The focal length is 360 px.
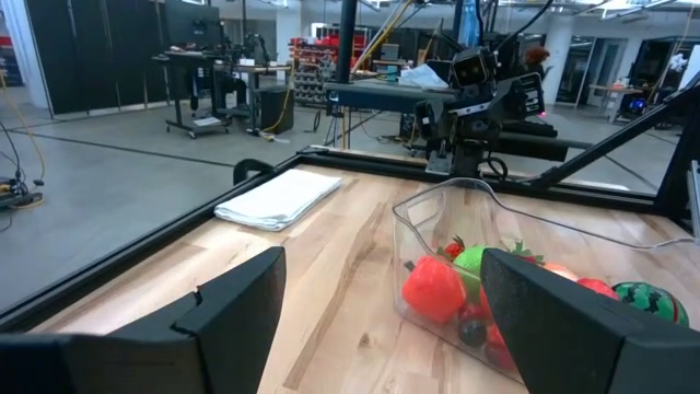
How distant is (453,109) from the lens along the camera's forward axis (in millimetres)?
601

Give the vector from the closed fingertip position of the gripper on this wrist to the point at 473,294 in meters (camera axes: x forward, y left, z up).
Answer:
(0.208, -0.098, -0.066)

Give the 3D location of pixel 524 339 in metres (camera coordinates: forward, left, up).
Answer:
(0.085, -0.041, -0.034)

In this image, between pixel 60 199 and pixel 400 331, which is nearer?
pixel 400 331

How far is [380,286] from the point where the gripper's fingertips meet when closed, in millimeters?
322

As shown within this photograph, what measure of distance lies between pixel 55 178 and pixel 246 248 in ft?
10.222

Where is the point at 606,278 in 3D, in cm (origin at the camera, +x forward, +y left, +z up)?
(47.9, -34.6, -10.6)

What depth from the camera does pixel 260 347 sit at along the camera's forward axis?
0.085 m

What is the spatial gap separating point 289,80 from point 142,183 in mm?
2150

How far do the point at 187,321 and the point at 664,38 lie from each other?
5.510m

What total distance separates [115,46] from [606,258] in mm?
5417

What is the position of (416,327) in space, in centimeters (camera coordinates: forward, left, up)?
(35.8, -6.4, -12.9)

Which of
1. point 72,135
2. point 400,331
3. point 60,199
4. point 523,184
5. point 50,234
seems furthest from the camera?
point 72,135

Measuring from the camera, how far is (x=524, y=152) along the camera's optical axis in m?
1.041

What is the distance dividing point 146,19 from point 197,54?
1.030 m

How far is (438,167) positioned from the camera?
82.5 centimetres

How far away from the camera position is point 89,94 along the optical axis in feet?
14.213

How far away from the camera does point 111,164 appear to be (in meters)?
3.012

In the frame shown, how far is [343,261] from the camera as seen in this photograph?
46.5 cm

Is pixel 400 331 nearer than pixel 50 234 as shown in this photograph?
Yes

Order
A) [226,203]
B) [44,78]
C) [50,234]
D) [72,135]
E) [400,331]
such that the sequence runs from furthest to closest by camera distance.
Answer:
[44,78] → [72,135] → [50,234] → [226,203] → [400,331]

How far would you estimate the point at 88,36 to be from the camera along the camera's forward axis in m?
4.118

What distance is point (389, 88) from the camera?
1.194 m

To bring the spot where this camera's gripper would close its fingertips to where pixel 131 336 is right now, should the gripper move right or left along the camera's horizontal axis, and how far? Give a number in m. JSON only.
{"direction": "left", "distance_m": 0.046}

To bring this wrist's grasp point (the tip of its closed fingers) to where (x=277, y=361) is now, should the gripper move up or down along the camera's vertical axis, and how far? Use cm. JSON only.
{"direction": "down", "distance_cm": 12.5}

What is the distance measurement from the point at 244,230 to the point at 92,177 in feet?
9.653

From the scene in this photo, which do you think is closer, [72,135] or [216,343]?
[216,343]
